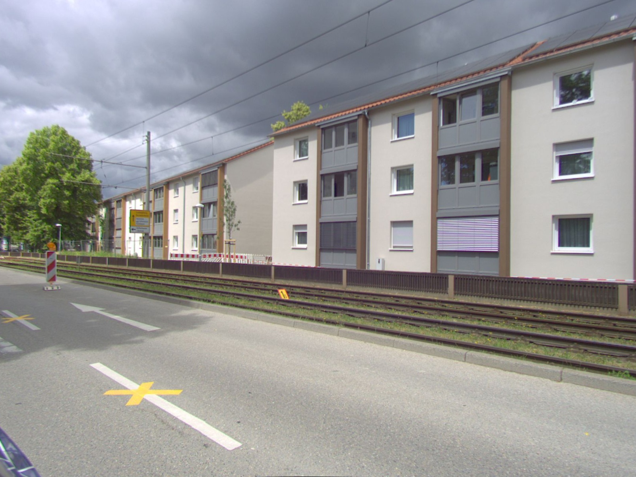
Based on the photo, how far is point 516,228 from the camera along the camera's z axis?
1577 centimetres

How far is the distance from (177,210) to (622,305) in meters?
36.7

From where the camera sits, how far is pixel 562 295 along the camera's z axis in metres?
9.79

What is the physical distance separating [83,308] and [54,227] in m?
51.8

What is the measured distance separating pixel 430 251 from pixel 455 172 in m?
3.90

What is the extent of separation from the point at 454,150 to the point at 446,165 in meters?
1.25

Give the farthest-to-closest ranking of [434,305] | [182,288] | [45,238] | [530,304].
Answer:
[45,238]
[182,288]
[434,305]
[530,304]

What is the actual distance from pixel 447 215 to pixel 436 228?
0.74 metres

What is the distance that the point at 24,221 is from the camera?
5628cm

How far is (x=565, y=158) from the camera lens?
15.1 m

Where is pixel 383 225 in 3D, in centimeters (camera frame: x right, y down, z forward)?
(328, -62, 1989)

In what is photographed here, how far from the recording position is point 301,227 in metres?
24.1

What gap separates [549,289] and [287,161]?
1769 cm

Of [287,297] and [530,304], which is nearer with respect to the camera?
[530,304]

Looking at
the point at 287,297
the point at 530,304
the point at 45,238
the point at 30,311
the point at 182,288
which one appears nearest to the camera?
the point at 30,311

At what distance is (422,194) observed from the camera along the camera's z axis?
18.5 m

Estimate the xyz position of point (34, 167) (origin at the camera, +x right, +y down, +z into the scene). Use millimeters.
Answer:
(-37203, -9078, 51188)

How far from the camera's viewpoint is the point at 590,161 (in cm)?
1440

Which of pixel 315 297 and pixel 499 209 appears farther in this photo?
pixel 499 209

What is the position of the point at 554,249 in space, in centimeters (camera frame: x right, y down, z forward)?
(881, 41, 1498)

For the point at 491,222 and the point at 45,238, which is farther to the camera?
the point at 45,238

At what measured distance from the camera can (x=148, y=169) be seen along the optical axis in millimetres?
30561

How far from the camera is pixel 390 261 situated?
1954 cm
